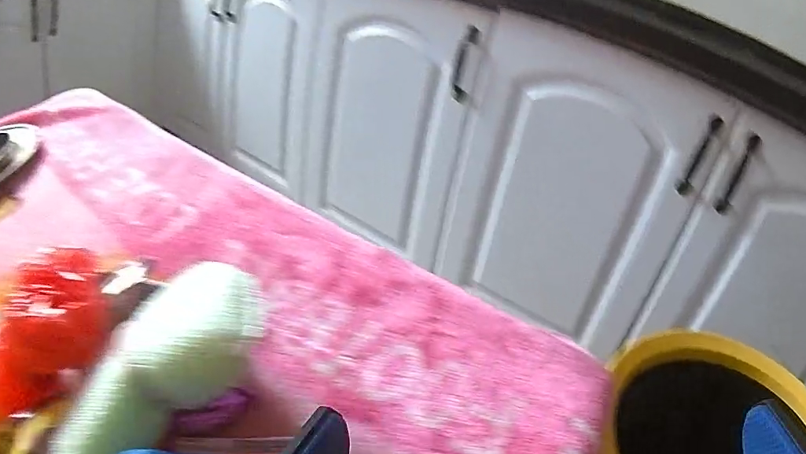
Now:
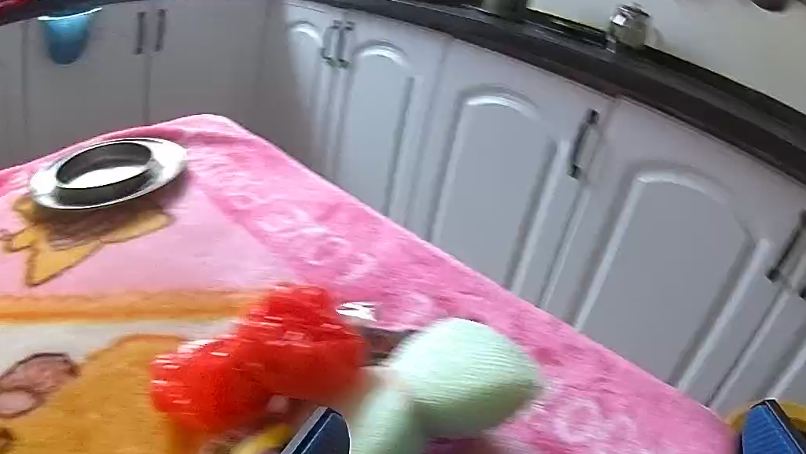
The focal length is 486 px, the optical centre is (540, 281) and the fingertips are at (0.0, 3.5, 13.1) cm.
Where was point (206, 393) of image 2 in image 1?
[2, 378]
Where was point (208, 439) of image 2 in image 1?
out of view
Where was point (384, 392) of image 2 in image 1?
[110, 359]
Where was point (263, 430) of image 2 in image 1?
[40, 411]
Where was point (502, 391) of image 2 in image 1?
[207, 343]
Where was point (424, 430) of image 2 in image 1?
[144, 399]
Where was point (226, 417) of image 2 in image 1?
[15, 401]
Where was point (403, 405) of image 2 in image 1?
[121, 373]
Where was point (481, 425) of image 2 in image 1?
[209, 389]
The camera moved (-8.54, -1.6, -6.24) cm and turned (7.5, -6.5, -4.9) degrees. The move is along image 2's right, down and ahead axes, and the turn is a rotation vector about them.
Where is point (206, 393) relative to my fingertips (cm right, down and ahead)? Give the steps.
Same point in image 1: (2, 378)
Lens distortion: too large to triangulate
Depth ≈ 20.3 cm
Right of the camera ≈ -17.2 cm
Down from the camera ≈ 5.8 cm
Offset = (right, down, depth) − fingertips = (-17.2, 5.8, 20.3) − (0.0, 3.5, 13.1) = (-17.2, 2.3, 7.2) cm
Between the fingers? no
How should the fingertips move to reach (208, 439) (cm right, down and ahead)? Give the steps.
Same point in image 1: out of view, so can't triangulate
Depth ≈ 19.4 cm
Right of the camera ≈ -16.8 cm
Down from the camera ≈ 8.0 cm
Offset = (right, down, depth) − fingertips = (-16.8, 8.0, 19.4) − (0.0, 3.5, 13.1) = (-16.8, 4.5, 6.3) cm
Between the fingers? no
